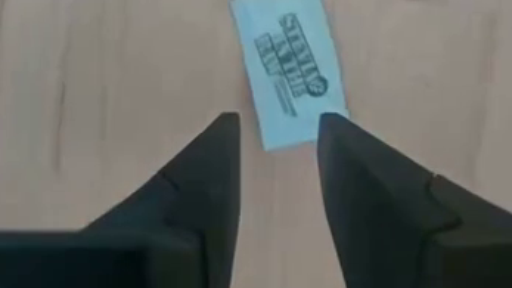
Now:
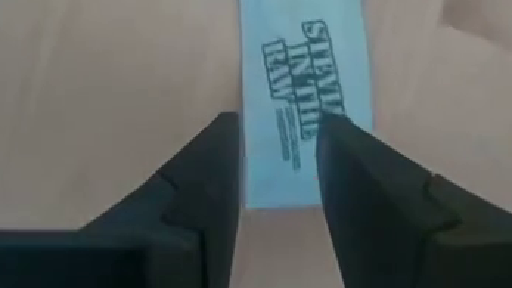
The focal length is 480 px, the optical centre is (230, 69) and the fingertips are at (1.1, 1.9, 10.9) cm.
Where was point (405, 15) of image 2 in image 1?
out of view
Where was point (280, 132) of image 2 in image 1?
[277, 95]
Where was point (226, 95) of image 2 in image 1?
[236, 77]
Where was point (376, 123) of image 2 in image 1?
[343, 75]
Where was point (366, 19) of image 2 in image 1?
[324, 5]
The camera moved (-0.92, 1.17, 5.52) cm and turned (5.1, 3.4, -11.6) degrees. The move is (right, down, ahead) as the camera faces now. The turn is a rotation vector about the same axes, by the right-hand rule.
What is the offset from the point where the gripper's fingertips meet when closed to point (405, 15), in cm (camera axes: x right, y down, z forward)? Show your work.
In image 1: out of view, so can't triangulate
Depth ~ 12.7 cm
Right of the camera = (x - centre x) * depth / focal length = (405 - 230) * 12.7 / 480 = 4.6 cm
Down from the camera = (y - centre y) * depth / focal length = (15 - 69) * 12.7 / 480 = -1.4 cm
From the fingertips = (right, down, depth) - fingertips = (4.6, -1.4, 12.7) - (1.1, 1.9, 10.9) = (3.5, -3.3, 1.8) cm
If I closed now, would that point be between the fingertips? no
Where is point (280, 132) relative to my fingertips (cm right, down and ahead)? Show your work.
In image 1: (277, 95)
Lens distortion: small
Corrected for the turn = (277, 95) rotated by (-5.1, -3.4, 11.6) degrees = (238, 144)
Parallax in x = 238 - 280 = -42 px
Pixels from centre = 238 - 230 = 8 px
Depth = (focal length * move right - pixels from centre * move ahead) / parallax = (480 * (-0.92) - 8 * 5.52) / (-42) = (-441.6 - 44.16) / (-42) = -485.76 / (-42) = 11.6 cm
Right of the camera = (x - centre x) * depth / focal length = (280 - 230) * 11.6 / 480 = 1.2 cm
Down from the camera = (y - centre y) * depth / focal length = (132 - 69) * 11.6 / 480 = 1.5 cm
From the fingertips = (right, down, depth) - fingertips = (1.2, 1.5, 11.6) - (1.1, 1.9, 10.9) = (0.1, -0.4, 0.7) cm
If I closed now, would that point be between the fingertips? maybe
